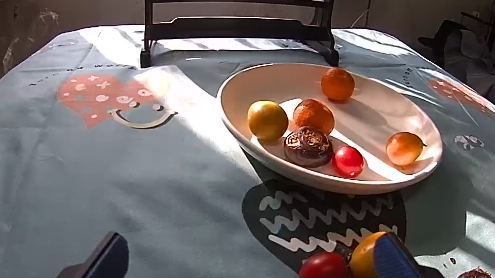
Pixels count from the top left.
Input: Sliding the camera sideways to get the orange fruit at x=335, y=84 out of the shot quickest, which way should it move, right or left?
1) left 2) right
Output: 1)
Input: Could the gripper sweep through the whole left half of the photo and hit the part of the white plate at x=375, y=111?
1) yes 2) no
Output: 2)
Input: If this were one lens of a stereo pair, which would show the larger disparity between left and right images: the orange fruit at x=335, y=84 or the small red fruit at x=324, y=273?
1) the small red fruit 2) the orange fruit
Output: 1)
